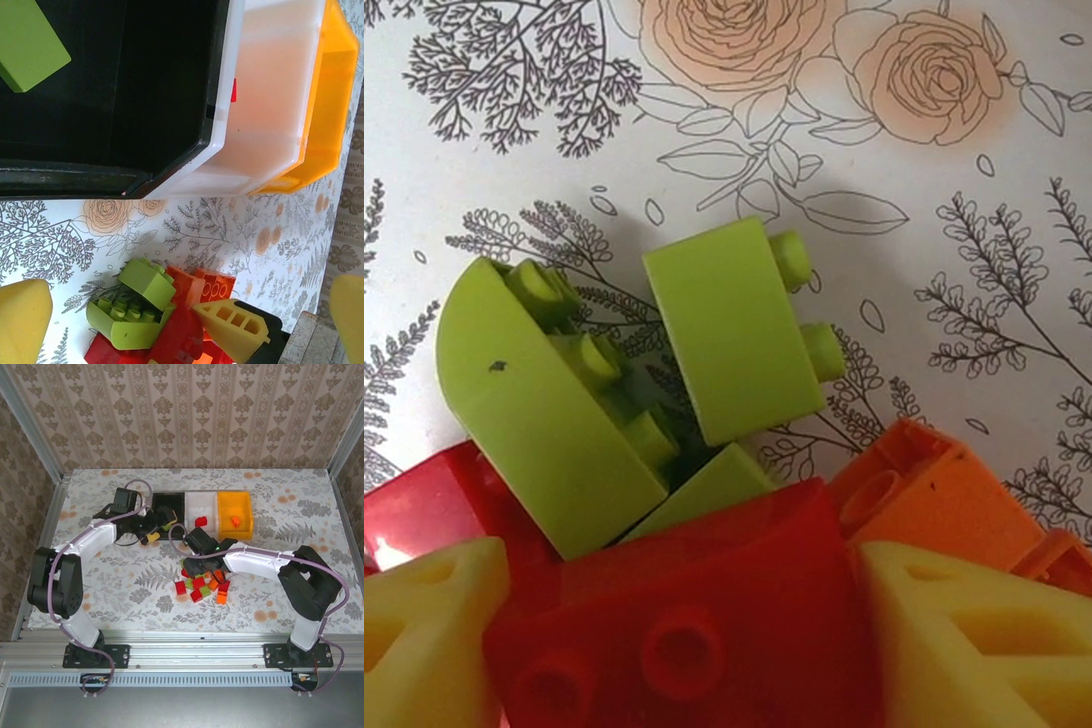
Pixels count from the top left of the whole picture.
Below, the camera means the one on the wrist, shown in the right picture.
What's the planar correction from the current tool axis to the red brick seen at (670, 568)? Round it.
0 cm left / 1 cm up
